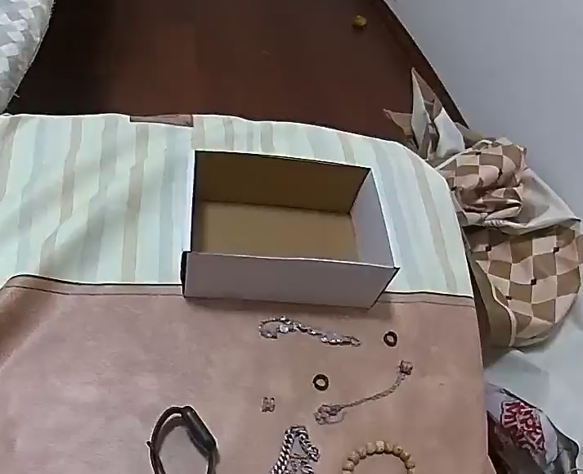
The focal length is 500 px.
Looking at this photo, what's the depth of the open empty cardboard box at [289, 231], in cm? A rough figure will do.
51 centimetres
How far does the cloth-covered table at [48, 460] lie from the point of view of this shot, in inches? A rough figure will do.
13 inches
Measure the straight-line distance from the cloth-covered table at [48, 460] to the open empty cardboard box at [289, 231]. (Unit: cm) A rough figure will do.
31 centimetres
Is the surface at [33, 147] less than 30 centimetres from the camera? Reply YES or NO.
NO
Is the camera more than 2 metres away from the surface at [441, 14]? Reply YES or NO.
NO
